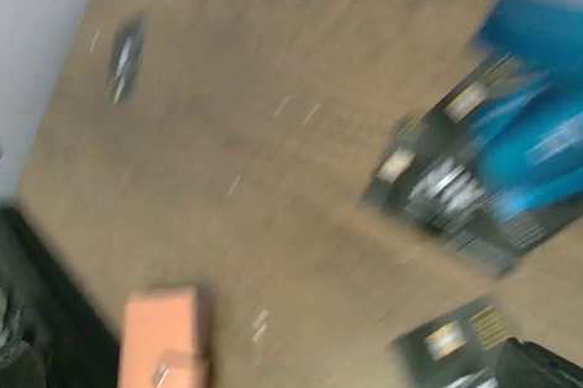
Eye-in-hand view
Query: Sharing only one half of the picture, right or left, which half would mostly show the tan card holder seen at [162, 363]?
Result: Left.
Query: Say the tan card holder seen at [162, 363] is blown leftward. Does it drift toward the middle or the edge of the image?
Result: The edge.
